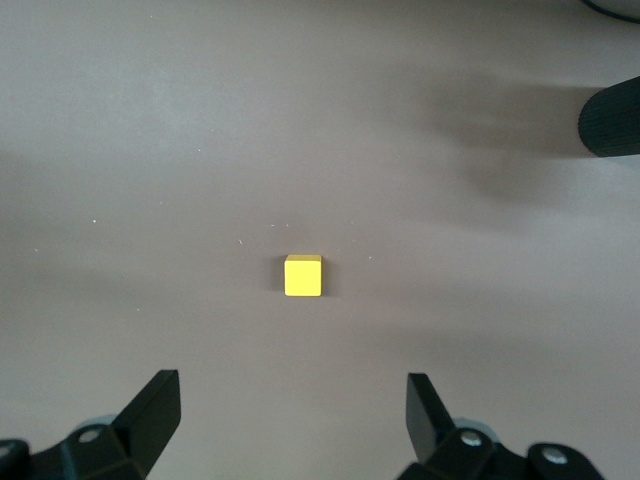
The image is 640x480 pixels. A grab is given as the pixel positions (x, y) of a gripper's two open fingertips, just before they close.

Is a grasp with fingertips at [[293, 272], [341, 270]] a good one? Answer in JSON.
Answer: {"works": false, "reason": "finger_hits_object"}

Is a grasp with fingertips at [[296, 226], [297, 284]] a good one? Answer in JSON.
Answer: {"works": false, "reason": "finger_hits_object"}

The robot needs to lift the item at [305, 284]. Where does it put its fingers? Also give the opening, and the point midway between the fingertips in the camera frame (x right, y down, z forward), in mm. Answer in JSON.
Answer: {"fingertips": [[281, 273], [329, 273]], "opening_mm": 69, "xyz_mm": [-25, 46, 556]}

